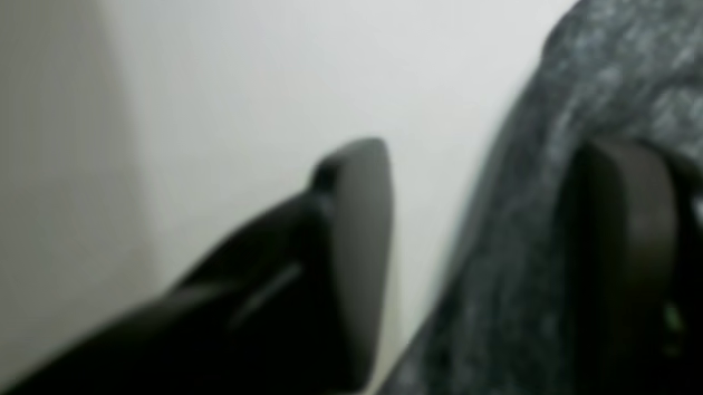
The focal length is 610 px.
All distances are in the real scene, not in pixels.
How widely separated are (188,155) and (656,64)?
91mm

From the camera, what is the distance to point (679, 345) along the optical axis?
0.082m

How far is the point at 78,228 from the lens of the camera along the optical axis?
123mm

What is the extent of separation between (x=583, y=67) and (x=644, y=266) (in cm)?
4.7

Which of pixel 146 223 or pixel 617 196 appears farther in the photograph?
pixel 146 223

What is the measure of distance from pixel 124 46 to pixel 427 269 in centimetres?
7.3

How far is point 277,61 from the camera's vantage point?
12.4cm

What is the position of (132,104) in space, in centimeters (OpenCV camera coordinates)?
(-3.9, -1.7, 12.7)

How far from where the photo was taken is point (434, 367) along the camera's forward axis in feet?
0.335

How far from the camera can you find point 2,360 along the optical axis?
120 mm

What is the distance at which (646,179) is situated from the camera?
3.27 inches

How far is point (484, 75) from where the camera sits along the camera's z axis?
116 millimetres

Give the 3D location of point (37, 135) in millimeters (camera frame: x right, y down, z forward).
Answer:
(-56, -11, 128)

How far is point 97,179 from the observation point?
0.408 ft

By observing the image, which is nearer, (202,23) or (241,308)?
(241,308)

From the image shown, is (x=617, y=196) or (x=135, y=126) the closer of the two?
(x=617, y=196)

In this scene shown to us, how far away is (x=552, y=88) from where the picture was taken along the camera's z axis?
111 millimetres

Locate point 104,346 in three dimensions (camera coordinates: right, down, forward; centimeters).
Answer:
(-2.4, 1.5, 6.8)

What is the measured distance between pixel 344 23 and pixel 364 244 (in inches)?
1.90

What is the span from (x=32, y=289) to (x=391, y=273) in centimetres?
6.3

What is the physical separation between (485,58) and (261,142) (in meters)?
0.046
